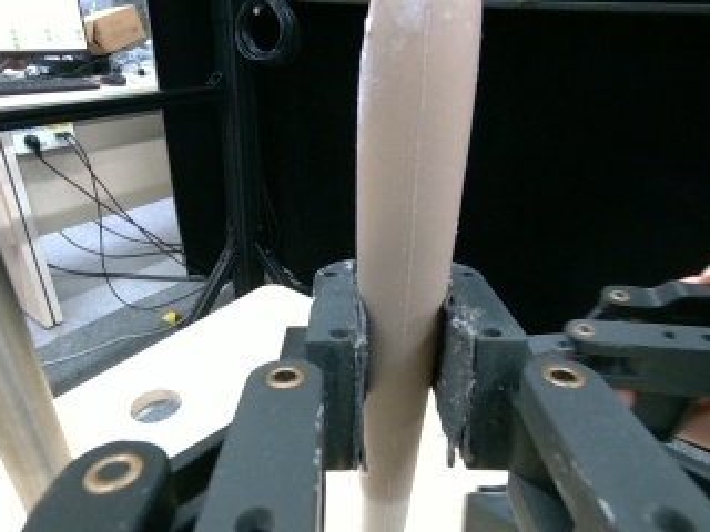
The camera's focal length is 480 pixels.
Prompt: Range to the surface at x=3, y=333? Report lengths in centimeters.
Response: 12.6cm.

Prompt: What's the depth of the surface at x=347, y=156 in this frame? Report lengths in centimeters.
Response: 122.4cm.

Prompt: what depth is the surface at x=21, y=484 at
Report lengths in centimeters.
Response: 14.9cm.

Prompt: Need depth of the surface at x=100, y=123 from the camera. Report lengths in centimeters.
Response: 143.0cm.

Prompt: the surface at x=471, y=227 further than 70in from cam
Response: No.

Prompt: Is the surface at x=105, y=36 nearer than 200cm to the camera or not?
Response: Yes.

